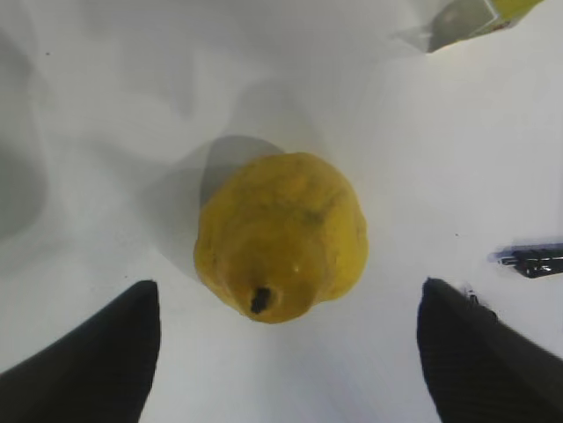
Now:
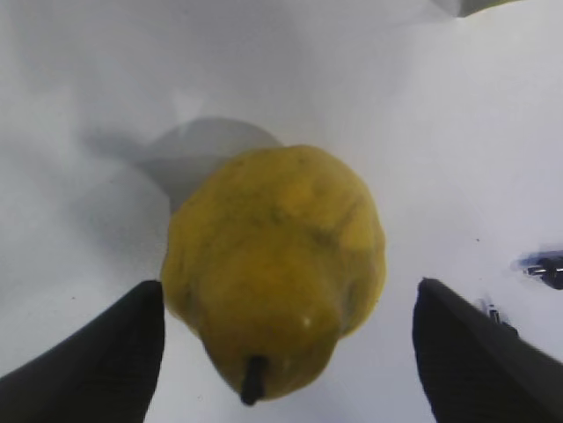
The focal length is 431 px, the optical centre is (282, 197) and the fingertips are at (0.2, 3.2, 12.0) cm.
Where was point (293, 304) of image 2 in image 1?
[287, 254]
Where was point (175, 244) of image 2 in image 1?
[205, 226]
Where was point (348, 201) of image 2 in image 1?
[333, 191]
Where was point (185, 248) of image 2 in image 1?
[212, 227]
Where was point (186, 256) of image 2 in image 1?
[213, 233]
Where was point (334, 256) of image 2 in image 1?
[320, 228]
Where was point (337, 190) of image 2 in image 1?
[324, 184]
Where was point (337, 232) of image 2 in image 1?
[323, 212]
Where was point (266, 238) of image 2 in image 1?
[270, 215]
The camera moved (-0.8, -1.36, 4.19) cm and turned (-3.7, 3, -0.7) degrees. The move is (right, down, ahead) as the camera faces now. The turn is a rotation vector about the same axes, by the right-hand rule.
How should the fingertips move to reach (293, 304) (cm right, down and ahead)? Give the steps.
Match in image 1: (287, 254)
Lens distortion: small
Corrected for the turn = (287, 254) rotated by (3.7, -3, 0.7) degrees = (264, 226)
Disparity in y = 226 - 304 = -78 px
Pixels from centre = 226 - 197 = 29 px
Depth = (focal length * move down - pixels from centre * move ahead) / disparity = (431 * (-1.36) - 29 * 4.19) / (-78) = (-586.16 - 121.51) / (-78) = -707.67 / (-78) = 9.1 cm
Right of the camera = (x - centre x) * depth / focal length = (293 - 282) * 9.1 / 431 = 0.2 cm
Down from the camera = (y - centre y) * depth / focal length = (304 - 197) * 9.1 / 431 = 2.3 cm
Offset = (right, down, depth) - fingertips = (0.2, 2.3, 9.1) - (0.2, 3.2, 12.0) = (0.0, -0.9, -2.9) cm
Between the fingers? no
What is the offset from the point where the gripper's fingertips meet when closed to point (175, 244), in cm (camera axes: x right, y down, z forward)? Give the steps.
Match in image 1: (205, 226)
Lens distortion: small
Corrected for the turn = (205, 226) rotated by (3.7, -3, 0.7) degrees = (181, 197)
Disparity in y = 197 - 244 = -47 px
Pixels from centre = 197 - 197 = 0 px
Depth = (focal length * move down - pixels from centre * move ahead) / disparity = (431 * (-1.36) - 0 * 4.19) / (-47) = (-586.16 - 0) / (-47) = -586.16 / (-47) = 12.5 cm
Right of the camera = (x - centre x) * depth / focal length = (175 - 282) * 12.5 / 431 = -3.1 cm
Down from the camera = (y - centre y) * depth / focal length = (244 - 197) * 12.5 / 431 = 1.4 cm
Offset = (right, down, depth) - fingertips = (-3.1, 1.4, 12.5) - (0.2, 3.2, 12.0) = (-3.3, -1.8, 0.5) cm
Between the fingers? maybe
